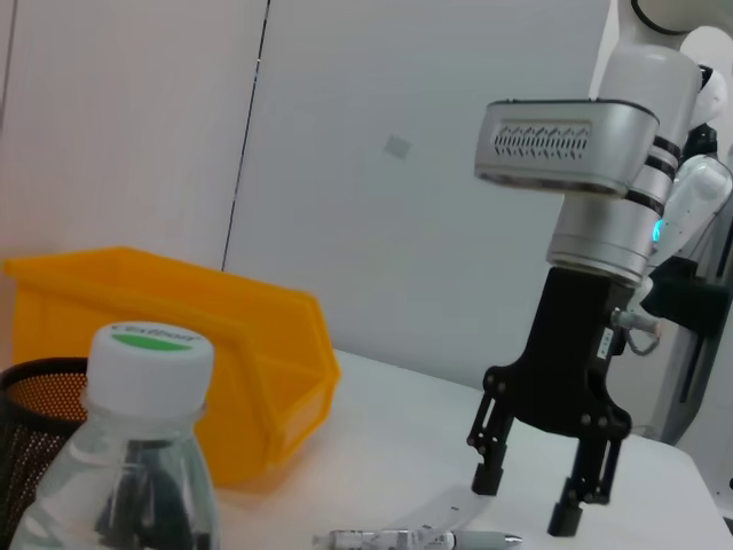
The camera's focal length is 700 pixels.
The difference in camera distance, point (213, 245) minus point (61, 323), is 415 millimeters.
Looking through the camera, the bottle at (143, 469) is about 188 millimeters away.
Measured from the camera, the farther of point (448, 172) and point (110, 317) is point (448, 172).
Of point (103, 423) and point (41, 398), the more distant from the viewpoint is point (41, 398).
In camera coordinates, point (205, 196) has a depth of 845 millimeters.
